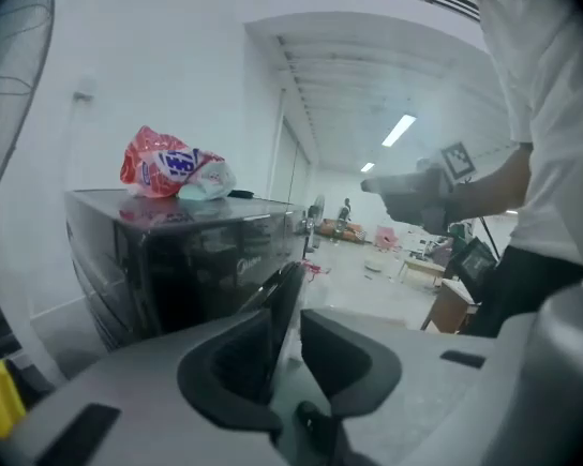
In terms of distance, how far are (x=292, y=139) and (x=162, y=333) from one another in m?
3.793

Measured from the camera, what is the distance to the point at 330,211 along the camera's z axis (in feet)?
19.756

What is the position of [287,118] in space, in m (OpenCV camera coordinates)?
(-0.054, -2.014, 2.479)

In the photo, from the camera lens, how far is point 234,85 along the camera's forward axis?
98.6 cm

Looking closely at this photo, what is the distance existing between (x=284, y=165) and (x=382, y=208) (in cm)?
434.8

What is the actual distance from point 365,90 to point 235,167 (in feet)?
7.164

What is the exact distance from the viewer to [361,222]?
5854 millimetres

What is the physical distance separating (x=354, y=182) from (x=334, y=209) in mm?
1247

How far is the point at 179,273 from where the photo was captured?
96 mm

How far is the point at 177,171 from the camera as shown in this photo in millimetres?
247

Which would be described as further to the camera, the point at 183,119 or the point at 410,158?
the point at 410,158

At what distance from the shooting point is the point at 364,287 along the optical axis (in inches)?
98.42

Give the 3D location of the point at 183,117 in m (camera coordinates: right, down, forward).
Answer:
(-0.626, -0.682, 0.713)

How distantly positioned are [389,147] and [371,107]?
1716 mm

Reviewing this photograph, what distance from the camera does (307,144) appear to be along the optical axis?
394.5 centimetres

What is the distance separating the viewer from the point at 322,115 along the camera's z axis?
2735 mm

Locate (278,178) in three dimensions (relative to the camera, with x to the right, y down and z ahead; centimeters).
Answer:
(-24.7, -102.4, 291.4)

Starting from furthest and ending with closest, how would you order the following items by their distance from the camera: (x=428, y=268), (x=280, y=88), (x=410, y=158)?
(x=410, y=158) > (x=428, y=268) > (x=280, y=88)

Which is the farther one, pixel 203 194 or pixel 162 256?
pixel 203 194

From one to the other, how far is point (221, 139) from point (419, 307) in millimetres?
3248

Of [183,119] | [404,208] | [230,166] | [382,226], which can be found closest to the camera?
[404,208]

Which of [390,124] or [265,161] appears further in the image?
[390,124]

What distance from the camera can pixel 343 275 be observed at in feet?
9.354
